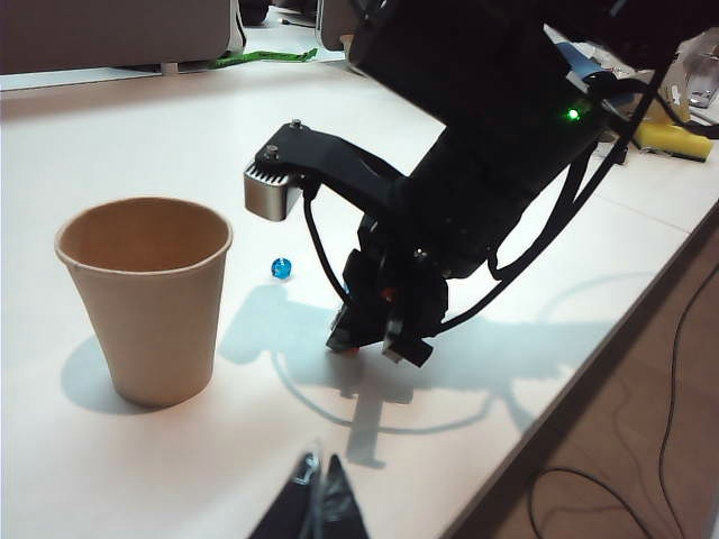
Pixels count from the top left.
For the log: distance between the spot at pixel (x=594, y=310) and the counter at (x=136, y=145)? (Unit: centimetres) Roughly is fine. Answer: 48 centimetres
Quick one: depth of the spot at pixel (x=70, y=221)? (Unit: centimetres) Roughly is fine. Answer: 24 centimetres
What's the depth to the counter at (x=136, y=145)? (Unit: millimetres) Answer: 553 millimetres
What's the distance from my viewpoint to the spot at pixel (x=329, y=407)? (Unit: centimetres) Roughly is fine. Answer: 29 centimetres
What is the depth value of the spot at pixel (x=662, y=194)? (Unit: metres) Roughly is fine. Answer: 0.66 metres
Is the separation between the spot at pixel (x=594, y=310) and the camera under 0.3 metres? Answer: no
